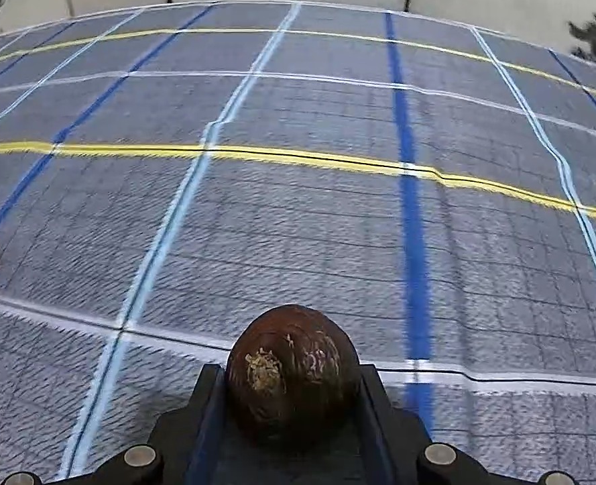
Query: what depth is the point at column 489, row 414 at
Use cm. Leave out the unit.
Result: 11.5
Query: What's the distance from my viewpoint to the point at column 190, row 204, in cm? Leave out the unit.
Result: 18.3
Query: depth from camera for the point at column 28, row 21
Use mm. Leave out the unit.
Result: 984
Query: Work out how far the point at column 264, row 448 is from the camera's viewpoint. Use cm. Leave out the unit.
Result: 11.0
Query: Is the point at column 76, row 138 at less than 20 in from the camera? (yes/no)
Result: yes
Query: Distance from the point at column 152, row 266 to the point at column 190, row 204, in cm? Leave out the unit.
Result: 3.8
